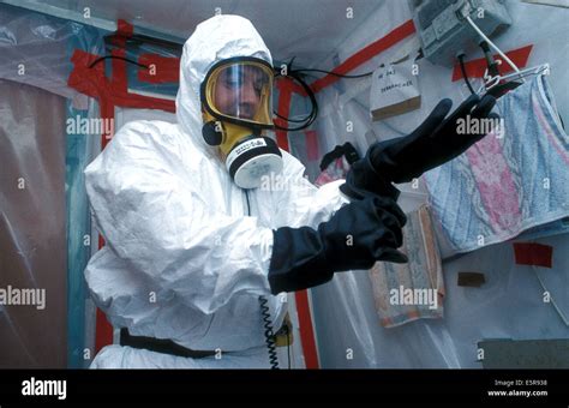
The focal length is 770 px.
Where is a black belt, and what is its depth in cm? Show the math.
Position in the image: (161, 346)
Endpoints: (120, 337), (214, 354)
Span in pixels = √((214 − 120)² + (354 − 337)²) = 96 px
Real span ≈ 20.4 cm
Depth = focal length × real span ÷ span in pixels = 770 × 20.4 ÷ 96 = 163.6 cm
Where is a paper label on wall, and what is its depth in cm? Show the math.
Position in the image: (394, 90)
Endpoints: (375, 120), (411, 59)
Span in pixels = √((411 − 375)² + (120 − 59)²) = 71 px
Real span ≈ 20.0 cm
Depth = focal length × real span ÷ span in pixels = 770 × 20.0 ÷ 71 = 216.9 cm
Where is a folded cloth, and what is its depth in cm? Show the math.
Position in the image: (411, 276)
Endpoints: (399, 324), (427, 207)
Span in pixels = √((427 − 399)² + (324 − 207)²) = 120 px
Real span ≈ 33.0 cm
Depth = focal length × real span ÷ span in pixels = 770 × 33.0 ÷ 120 = 211.8 cm
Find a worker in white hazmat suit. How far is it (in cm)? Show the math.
Position in the image: (219, 217)
Endpoints: (168, 365), (269, 55)
Span in pixels = √((269 − 168)² + (365 − 55)²) = 326 px
Real span ≈ 68.6 cm
Depth = focal length × real span ÷ span in pixels = 770 × 68.6 ÷ 326 = 162.0 cm
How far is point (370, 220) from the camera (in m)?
1.479
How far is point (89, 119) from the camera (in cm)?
218.8
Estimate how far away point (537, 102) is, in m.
1.761
